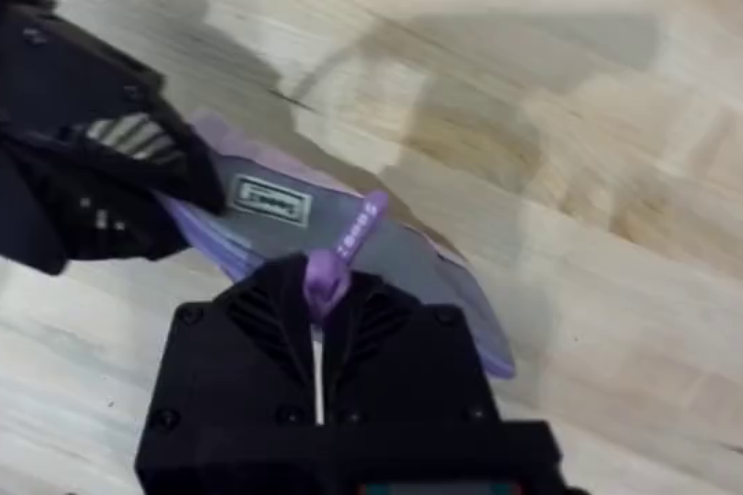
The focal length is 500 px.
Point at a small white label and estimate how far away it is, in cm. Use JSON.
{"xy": [263, 198], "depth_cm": 23.9}
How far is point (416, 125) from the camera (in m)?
0.314
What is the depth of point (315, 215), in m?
0.231
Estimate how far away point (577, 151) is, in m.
0.307
